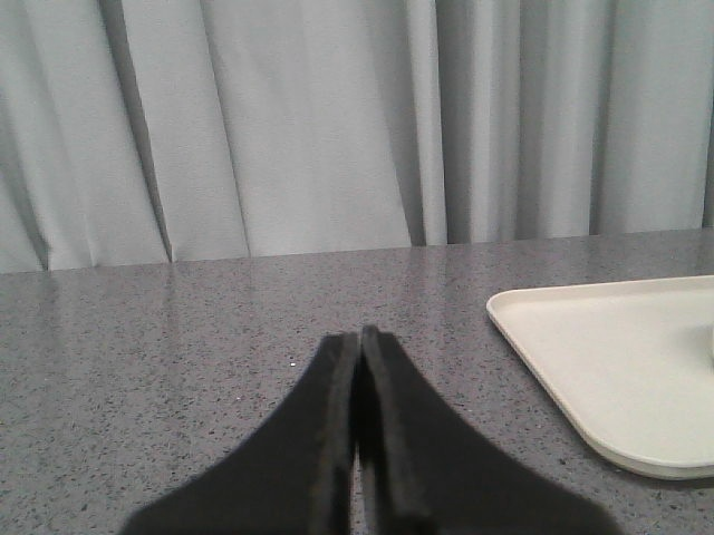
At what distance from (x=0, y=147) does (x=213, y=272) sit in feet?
0.885

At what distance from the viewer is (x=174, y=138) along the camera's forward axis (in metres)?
0.581

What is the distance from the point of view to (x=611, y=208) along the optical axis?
684mm

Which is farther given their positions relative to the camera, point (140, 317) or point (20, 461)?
point (140, 317)

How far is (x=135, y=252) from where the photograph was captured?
0.625 m

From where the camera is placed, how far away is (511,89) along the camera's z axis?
634 millimetres

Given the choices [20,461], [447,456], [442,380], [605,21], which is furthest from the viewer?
[605,21]

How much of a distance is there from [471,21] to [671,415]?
0.464 m

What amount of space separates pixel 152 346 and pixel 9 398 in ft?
0.314

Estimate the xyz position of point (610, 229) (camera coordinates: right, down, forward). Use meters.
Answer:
(0.318, -0.017, 0.692)

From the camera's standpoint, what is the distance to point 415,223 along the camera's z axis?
661 millimetres

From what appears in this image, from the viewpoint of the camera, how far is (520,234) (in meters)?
0.700

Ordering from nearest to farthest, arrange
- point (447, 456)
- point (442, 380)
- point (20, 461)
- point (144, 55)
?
point (447, 456) < point (20, 461) < point (442, 380) < point (144, 55)

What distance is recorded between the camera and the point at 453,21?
61.5 cm

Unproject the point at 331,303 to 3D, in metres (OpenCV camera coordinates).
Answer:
(-0.023, 0.054, 0.482)

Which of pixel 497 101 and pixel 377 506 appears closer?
pixel 377 506

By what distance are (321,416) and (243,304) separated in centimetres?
42.1

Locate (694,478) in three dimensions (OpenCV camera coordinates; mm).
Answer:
(151, 106, 247)

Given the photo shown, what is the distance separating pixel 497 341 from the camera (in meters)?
0.391

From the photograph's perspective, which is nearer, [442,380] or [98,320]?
[442,380]

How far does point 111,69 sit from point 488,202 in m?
0.440

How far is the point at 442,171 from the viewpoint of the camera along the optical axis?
2.110 ft
